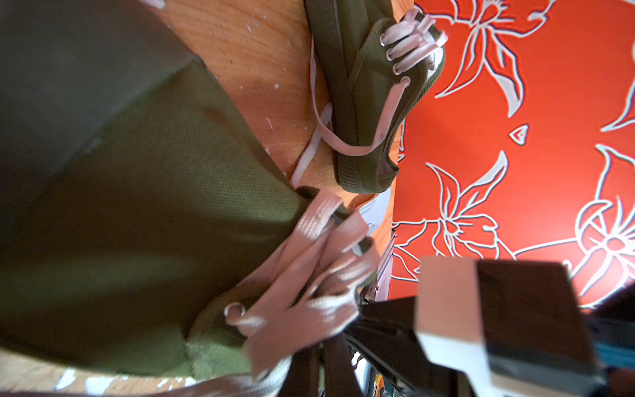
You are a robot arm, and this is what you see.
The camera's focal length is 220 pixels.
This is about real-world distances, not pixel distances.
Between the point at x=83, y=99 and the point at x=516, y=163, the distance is 71 cm.
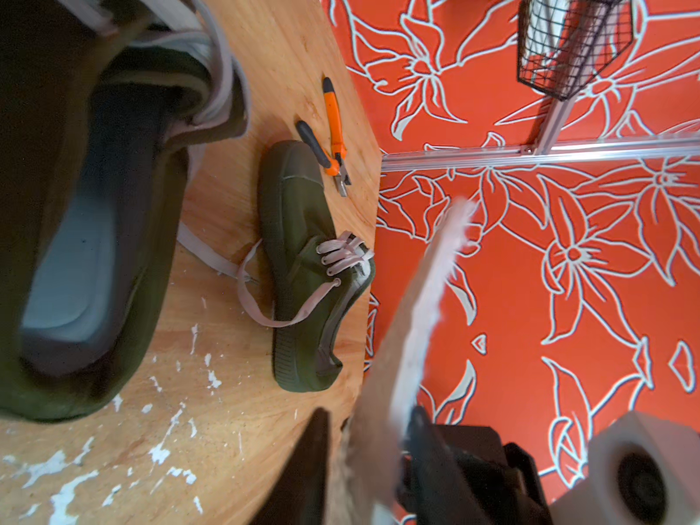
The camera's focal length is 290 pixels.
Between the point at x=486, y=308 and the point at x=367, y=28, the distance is 59 cm.
